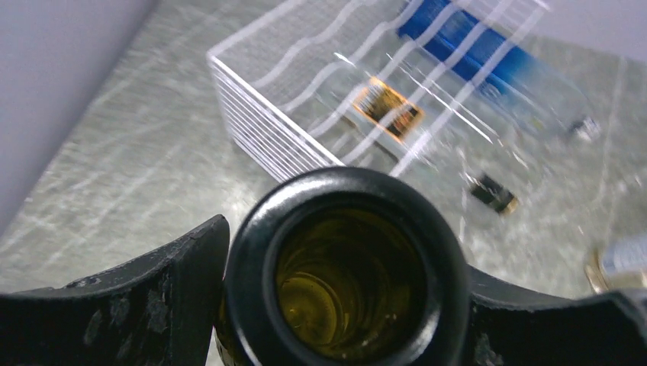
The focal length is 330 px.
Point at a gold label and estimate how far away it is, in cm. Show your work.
Pixel: (378, 99)
Opposite edges: (362, 89), (412, 127)
Span in pixels = √((412 − 362)² + (127 − 89)²) = 63 px
Actual span ≈ 7.4 cm
Distance from the camera = focal length × actual span ÷ span in pixels = 330 × 7.4 ÷ 63 = 38.8 cm
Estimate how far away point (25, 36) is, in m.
0.349
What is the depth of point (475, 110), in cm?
49.0
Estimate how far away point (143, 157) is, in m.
0.406
